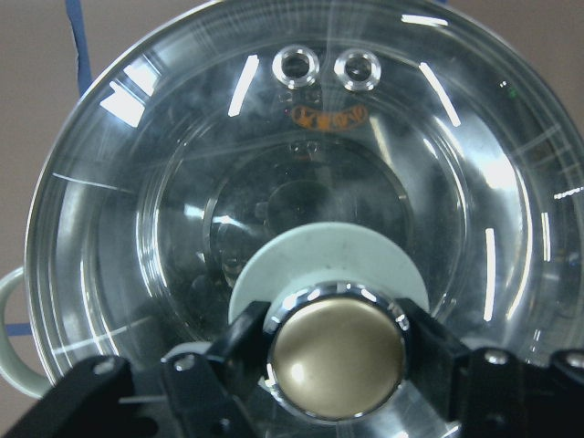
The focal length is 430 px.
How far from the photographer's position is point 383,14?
0.528 feet

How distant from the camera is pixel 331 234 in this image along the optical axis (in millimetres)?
140

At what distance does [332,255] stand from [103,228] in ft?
0.359

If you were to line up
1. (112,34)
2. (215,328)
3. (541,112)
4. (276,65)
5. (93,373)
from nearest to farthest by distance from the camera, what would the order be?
(93,373) < (541,112) < (276,65) < (215,328) < (112,34)

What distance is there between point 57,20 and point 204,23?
179 millimetres

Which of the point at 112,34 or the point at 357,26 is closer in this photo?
the point at 357,26

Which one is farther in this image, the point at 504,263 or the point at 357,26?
the point at 504,263

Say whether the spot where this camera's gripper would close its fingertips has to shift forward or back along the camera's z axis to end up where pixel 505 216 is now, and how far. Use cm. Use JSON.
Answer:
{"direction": "forward", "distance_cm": 3.9}

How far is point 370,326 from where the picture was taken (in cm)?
11.7

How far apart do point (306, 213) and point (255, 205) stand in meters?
0.033

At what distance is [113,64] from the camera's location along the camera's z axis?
158 millimetres

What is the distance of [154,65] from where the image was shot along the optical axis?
163 mm

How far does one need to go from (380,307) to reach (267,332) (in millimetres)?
33

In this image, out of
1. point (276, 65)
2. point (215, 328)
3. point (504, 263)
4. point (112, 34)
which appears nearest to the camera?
point (276, 65)

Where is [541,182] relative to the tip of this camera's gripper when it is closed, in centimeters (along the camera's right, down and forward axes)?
(8.8, -5.3, 1.6)

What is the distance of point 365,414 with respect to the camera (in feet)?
0.400

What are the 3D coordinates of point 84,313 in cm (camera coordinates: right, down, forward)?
(-9.3, 4.2, 18.4)

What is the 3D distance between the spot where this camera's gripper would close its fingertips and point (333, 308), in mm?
45

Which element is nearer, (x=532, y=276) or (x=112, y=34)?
(x=532, y=276)

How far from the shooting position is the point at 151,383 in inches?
3.94

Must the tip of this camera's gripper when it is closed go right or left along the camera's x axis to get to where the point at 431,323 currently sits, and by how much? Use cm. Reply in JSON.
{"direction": "right", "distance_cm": 2.8}

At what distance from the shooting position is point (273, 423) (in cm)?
20.9

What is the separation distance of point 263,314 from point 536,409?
0.079 meters

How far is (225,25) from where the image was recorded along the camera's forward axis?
161 mm

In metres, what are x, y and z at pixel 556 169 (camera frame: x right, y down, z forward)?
(0.103, -0.019, 0.171)

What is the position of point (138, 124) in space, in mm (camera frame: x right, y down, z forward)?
(-66, -38, 176)

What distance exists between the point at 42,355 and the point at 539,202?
0.711ft
